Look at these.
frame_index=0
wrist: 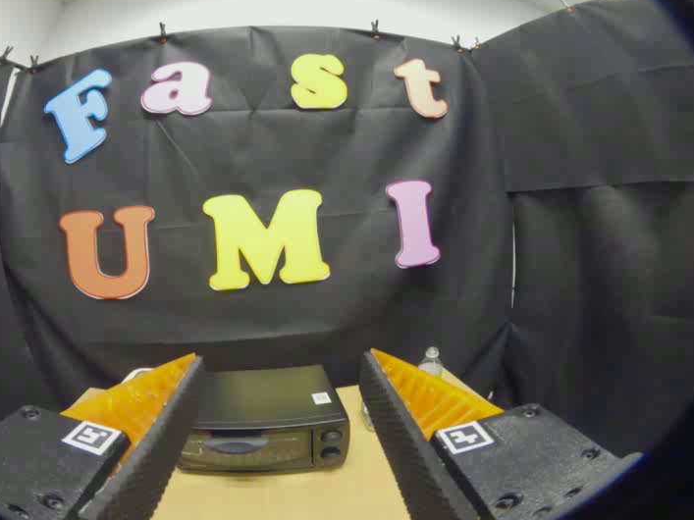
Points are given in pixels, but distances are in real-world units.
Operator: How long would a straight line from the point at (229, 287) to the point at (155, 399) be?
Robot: 803 millimeters
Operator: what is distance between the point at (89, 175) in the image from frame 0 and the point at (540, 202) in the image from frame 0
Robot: 1477 millimeters
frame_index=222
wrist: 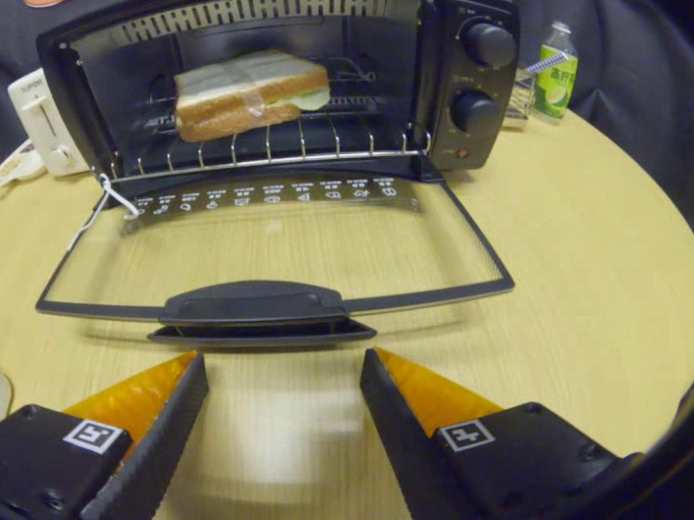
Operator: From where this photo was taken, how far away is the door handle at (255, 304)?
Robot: 136 millimeters
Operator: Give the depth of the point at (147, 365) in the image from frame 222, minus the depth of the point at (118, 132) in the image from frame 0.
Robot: -606 millimeters
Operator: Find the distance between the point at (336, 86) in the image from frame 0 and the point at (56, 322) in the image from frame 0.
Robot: 1305 millimeters
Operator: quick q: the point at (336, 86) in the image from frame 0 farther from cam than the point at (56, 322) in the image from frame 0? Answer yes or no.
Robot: yes
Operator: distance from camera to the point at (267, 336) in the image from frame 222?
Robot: 142 millimeters
